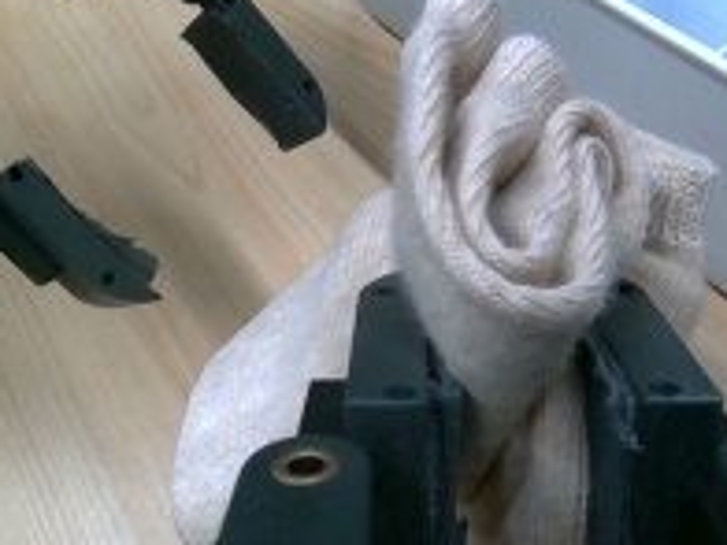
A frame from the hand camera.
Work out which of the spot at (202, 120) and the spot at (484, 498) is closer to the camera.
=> spot at (484, 498)
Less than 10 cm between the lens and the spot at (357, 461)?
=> Yes.
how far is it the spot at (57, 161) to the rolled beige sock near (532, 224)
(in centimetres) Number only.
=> 26.7
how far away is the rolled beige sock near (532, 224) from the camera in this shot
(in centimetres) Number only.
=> 8.2
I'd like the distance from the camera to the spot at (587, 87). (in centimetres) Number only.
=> 20.8
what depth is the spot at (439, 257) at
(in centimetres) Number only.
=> 7.9
